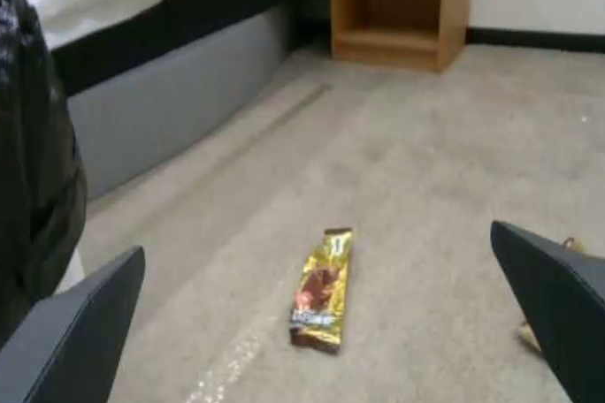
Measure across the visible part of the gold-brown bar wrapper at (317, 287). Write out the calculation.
True size ≈ 6.9 cm
Endpoints: (299, 286), (346, 291)
Size in pixels = √((346 - 299)² + (291 - 286)²) = 47 px
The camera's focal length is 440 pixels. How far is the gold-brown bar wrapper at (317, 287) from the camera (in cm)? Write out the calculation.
Distance from the camera = focal length × true size / size in pixels = 440 × 6.9 / 47 = 64.6 cm
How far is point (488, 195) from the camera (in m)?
0.832
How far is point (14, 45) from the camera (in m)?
0.296
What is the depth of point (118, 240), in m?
0.827
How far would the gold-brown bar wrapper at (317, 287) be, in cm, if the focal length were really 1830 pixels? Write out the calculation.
Distance from the camera = focal length × true size / size in pixels = 1830 × 6.9 / 47 = 268.7 cm
